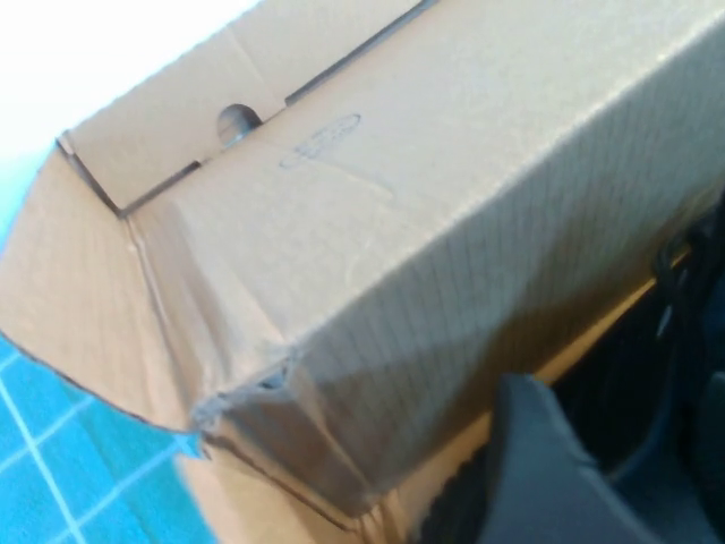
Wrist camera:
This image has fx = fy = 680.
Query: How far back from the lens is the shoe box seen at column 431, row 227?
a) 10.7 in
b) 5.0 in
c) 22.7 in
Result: b
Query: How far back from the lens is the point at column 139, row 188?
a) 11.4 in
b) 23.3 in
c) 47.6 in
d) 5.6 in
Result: a
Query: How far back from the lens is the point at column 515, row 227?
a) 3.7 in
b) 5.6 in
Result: b
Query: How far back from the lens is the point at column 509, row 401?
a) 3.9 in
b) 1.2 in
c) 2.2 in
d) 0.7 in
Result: a
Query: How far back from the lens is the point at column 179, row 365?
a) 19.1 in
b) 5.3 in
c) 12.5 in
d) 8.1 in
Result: b
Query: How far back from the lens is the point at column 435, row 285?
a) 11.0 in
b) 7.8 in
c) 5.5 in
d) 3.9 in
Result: c
